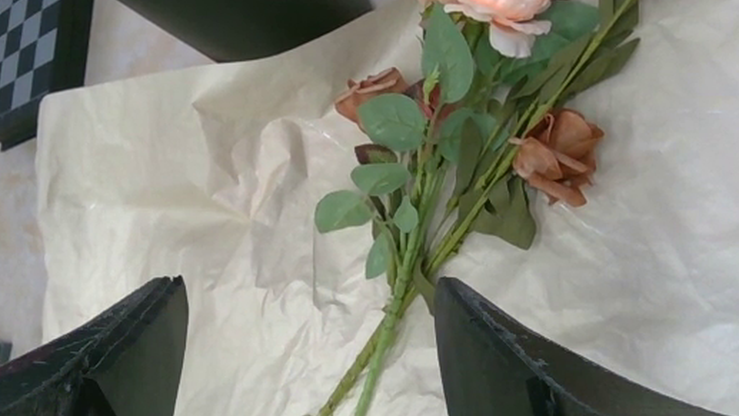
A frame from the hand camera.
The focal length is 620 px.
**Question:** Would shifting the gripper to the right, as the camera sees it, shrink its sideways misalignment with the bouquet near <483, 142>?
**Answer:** yes

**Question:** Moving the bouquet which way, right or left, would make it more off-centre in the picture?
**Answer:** right

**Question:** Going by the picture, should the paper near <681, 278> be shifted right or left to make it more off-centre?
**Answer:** right

